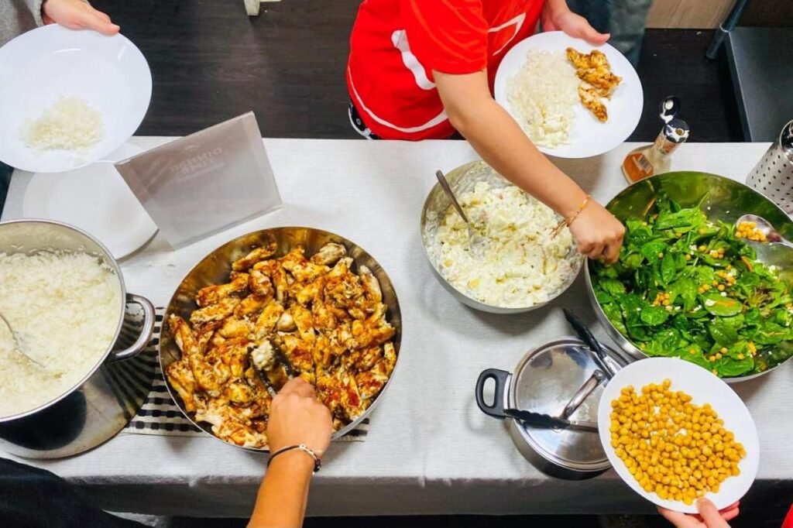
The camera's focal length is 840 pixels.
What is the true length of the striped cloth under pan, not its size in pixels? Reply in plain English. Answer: In the real world, the longest dimension of the striped cloth under pan is about 0.42 m.
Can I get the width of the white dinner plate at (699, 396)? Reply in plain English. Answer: The breadth of the white dinner plate at (699, 396) is about 0.26 m.
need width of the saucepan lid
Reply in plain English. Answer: In reality, the saucepan lid is 0.22 m wide.
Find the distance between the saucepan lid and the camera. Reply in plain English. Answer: The saucepan lid has a depth from the camera of 1.36 m.
